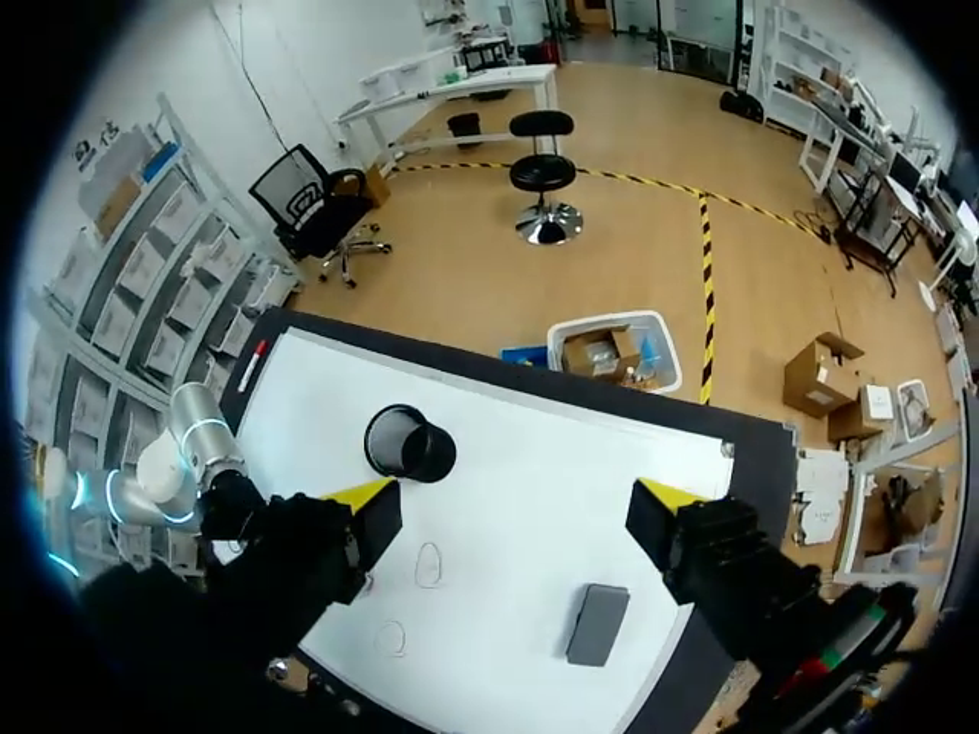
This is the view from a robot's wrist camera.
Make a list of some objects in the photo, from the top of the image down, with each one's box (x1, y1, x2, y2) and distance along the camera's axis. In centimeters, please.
- black office chair: [509, 110, 583, 245]; 164.3 cm
- black trash can: [447, 112, 482, 150]; 201.8 cm
- black office chair: [249, 144, 392, 287]; 157.4 cm
- white plastic bin: [548, 310, 682, 395]; 107.1 cm
- cardboard box: [561, 327, 641, 382]; 102.8 cm
- white desk: [239, 329, 733, 734]; 32.3 cm
- black cup: [364, 405, 456, 483]; 42.5 cm
- gray rectangular eraser: [566, 584, 630, 667]; 27.5 cm

